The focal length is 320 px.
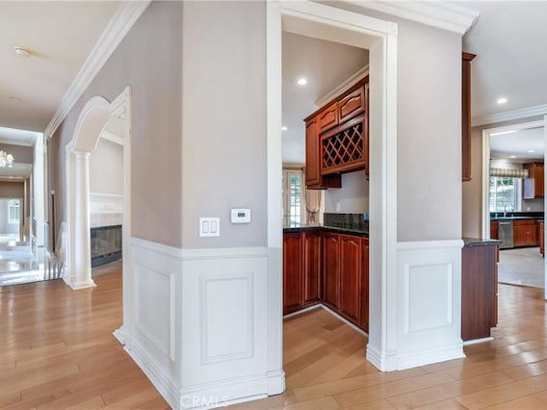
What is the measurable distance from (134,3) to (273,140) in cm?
157

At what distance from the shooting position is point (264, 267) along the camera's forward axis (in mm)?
2009

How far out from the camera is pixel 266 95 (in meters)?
2.01

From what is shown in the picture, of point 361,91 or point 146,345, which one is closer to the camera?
point 146,345

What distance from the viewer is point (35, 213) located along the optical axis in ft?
29.7

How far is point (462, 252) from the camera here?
105 inches

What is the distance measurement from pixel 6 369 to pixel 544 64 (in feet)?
18.7

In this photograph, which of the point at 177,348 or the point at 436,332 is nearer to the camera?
the point at 177,348

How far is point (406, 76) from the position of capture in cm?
242

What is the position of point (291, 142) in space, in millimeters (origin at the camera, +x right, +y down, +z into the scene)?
(417, -1469, 7471)

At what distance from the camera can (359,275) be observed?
290 centimetres

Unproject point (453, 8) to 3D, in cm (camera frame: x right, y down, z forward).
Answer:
(137, -150, 242)

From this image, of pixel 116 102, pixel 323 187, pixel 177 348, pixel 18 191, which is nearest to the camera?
pixel 177 348

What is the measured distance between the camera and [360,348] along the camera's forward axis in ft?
8.70

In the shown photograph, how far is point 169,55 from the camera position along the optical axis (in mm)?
2007

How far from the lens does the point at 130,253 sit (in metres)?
2.61

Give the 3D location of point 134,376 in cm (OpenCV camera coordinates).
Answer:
(-99, 122, 223)

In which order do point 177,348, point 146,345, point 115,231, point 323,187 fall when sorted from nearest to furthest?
point 177,348 → point 146,345 → point 323,187 → point 115,231

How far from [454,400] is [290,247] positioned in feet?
6.00

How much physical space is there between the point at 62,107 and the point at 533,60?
620cm

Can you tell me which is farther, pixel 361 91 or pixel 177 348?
pixel 361 91

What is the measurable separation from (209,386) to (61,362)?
1368mm

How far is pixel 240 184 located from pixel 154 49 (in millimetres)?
1183
